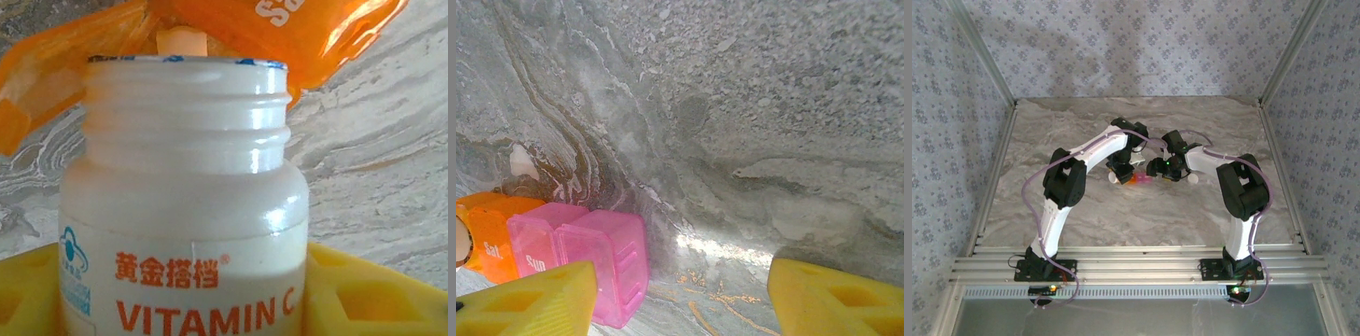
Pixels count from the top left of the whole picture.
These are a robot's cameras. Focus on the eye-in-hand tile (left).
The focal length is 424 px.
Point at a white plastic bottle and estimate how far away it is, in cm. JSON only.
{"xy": [183, 202], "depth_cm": 6.1}
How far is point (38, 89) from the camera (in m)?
0.090
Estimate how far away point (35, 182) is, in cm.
14.8
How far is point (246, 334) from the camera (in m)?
0.063
